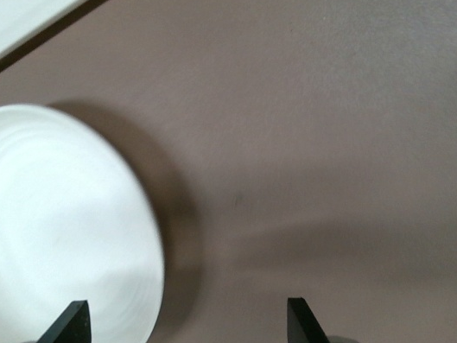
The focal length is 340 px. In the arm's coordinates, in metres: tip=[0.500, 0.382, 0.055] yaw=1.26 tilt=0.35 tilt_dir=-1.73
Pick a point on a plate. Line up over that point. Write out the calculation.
Plate: pixel (45, 225)
Spot straight below the gripper: (223, 262)
Offset right in the image ≈ -0.140 m
Offset up in the image ≈ 0.015 m
Image right, in the arm's axes = (cos(yaw), sin(yaw)) = (cos(1.26), sin(1.26)) = (0.306, 0.952)
Image up, in the arm's axes = (-sin(yaw), cos(yaw)) = (-0.952, 0.306)
Move = offset right × image right + offset up × image up = -0.140 × (0.306, 0.952) + 0.015 × (-0.952, 0.306) = (-0.057, -0.129) m
Target = tip + move = (0.500, 0.382) + (-0.057, -0.129) = (0.443, 0.253) m
Distance to move = √((-0.057)² + (-0.129)²) = 0.141 m
Lined up before moving (within 0.02 m)? 0.141 ≥ 0.02, so no
